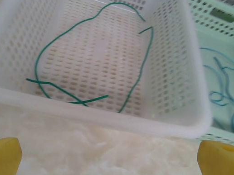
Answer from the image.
Q1. How far does the camera sit from the surface at (143, 150)?
A1. Looks like 278 mm.

Q2. Check whether the distance from the camera to the surface at (137, 102) is below 600 mm.
A2. yes

Q3. Find the depth of the surface at (140, 43).
A3. The camera is 380 mm from the surface at (140, 43).

Q4. Is it more than 400 mm from the camera to the surface at (23, 2)?
A4. no

Q5. What's the depth to the surface at (125, 0)?
A5. 402 mm.

Q6. how far away is the surface at (93, 123) from the camera in this shot
A6. Depth: 169 mm.

